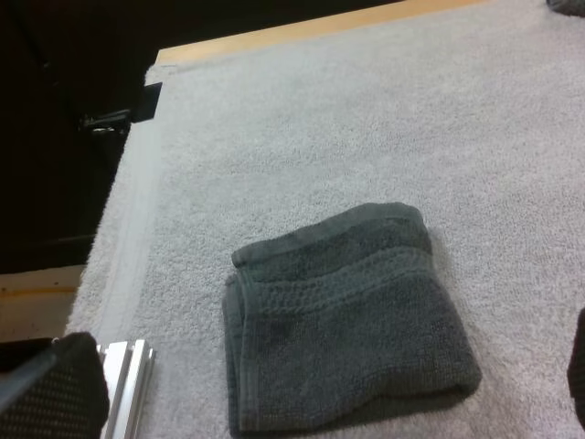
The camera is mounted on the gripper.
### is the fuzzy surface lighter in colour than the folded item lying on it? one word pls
Yes

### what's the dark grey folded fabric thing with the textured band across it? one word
Towel

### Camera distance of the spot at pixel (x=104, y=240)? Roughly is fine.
roughly 47 cm

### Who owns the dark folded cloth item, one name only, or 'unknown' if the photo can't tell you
Unknown

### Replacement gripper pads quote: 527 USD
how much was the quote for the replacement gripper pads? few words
527 USD

